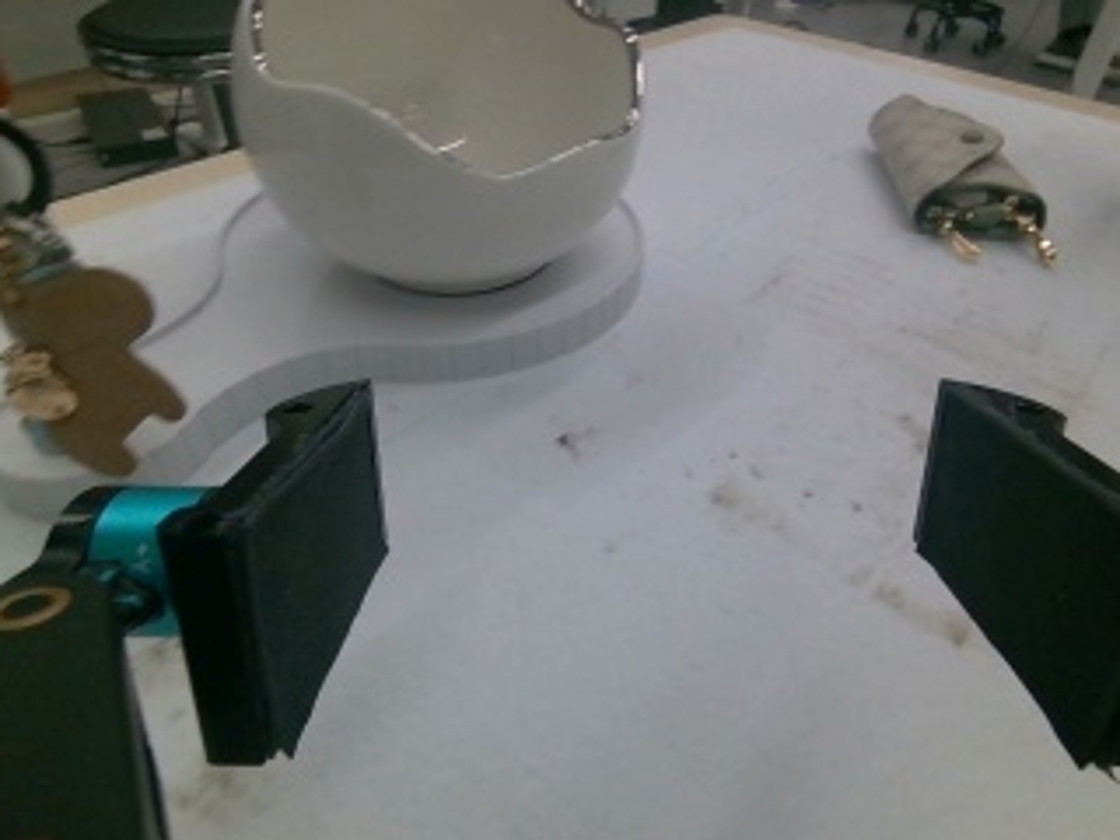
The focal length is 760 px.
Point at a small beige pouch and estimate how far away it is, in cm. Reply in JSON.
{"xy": [967, 194], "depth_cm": 35.4}
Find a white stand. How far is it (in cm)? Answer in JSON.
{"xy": [299, 323], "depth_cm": 25.6}
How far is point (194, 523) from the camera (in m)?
0.068
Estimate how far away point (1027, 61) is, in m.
2.308
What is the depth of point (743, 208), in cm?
37.5
